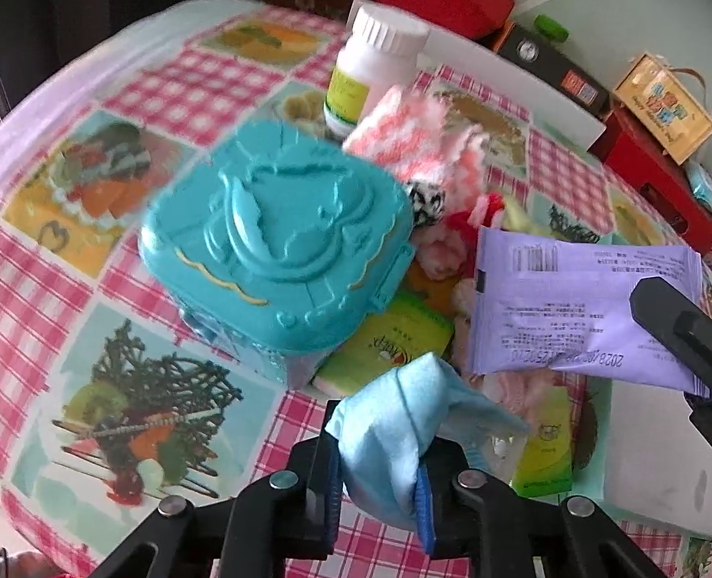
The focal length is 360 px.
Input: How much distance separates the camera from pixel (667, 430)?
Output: 0.210 metres.
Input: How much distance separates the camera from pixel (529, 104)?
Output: 0.423 metres.
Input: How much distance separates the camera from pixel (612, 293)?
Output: 0.106 metres.
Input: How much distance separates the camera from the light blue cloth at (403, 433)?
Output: 0.089 metres.
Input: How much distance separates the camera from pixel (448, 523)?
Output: 0.062 metres.
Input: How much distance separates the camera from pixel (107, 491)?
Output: 0.118 metres.
